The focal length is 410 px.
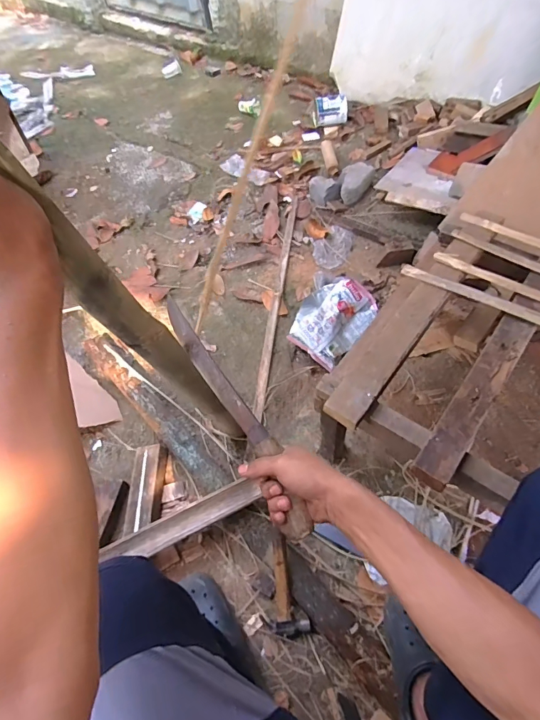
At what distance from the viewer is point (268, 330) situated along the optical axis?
1.18 m

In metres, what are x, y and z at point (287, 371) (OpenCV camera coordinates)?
(0.048, 0.032, 1.121)

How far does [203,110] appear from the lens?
6.123 feet

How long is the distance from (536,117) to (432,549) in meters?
1.23

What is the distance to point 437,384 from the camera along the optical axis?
1.04 meters

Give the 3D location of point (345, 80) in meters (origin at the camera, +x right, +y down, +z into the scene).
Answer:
(0.335, -1.248, 1.816)

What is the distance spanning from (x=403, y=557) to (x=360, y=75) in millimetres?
2011

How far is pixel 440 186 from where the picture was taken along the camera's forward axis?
4.380 ft

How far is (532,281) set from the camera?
80.6 centimetres

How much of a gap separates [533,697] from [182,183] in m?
1.71

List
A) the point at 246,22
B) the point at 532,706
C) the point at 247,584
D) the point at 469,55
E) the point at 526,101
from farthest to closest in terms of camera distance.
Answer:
the point at 246,22
the point at 469,55
the point at 526,101
the point at 247,584
the point at 532,706

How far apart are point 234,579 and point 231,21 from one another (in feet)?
8.24

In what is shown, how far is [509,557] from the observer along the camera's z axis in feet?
1.52

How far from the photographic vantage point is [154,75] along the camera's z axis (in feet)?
6.88

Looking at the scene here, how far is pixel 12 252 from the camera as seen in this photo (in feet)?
0.88

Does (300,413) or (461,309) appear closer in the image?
(300,413)

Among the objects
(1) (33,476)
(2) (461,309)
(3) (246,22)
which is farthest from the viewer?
(3) (246,22)

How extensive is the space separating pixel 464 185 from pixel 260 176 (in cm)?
72.2

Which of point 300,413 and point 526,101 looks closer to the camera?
point 300,413

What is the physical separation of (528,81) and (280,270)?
3.588 feet

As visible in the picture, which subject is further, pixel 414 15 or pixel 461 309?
pixel 414 15

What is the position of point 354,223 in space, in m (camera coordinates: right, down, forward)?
(0.290, -0.468, 1.396)

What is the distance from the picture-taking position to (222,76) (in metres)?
2.02
